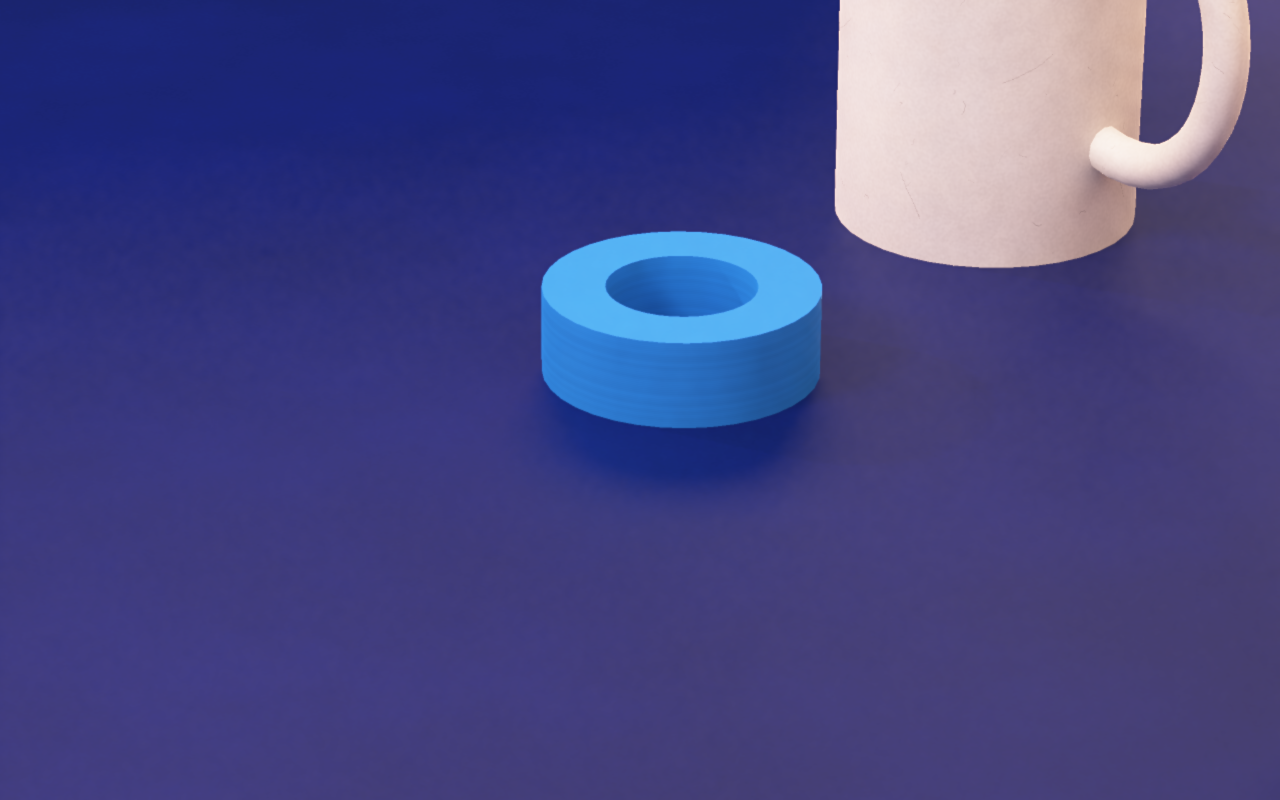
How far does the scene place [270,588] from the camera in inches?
34.25

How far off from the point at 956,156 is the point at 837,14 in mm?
164

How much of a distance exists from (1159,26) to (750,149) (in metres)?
0.135

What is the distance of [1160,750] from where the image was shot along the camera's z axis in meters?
0.815

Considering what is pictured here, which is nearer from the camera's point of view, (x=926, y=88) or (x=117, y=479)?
(x=117, y=479)

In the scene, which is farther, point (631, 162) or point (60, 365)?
point (631, 162)

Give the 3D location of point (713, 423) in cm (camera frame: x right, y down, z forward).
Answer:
(1.5, 0.5, 93.6)

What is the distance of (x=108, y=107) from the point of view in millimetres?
1098

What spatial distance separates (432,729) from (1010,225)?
24.3 centimetres

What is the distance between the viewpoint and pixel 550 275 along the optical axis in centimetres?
95.9

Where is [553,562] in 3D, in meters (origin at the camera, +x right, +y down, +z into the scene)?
(-0.017, 0.031, 0.880)

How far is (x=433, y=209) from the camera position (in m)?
1.041

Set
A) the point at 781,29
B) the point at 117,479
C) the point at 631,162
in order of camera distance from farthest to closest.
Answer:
1. the point at 781,29
2. the point at 631,162
3. the point at 117,479

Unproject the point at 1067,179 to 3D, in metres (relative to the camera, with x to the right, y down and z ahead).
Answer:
(0.094, -0.049, 1.007)

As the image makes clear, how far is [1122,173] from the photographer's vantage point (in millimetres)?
1003

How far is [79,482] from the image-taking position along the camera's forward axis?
35.87 inches

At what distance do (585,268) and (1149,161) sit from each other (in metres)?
0.129

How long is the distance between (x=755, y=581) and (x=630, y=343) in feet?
0.251

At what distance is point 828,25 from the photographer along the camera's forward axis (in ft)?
3.779

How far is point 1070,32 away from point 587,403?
5.55 inches

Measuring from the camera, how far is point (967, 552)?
0.885m

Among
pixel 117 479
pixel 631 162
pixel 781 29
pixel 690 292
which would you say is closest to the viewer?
pixel 117 479
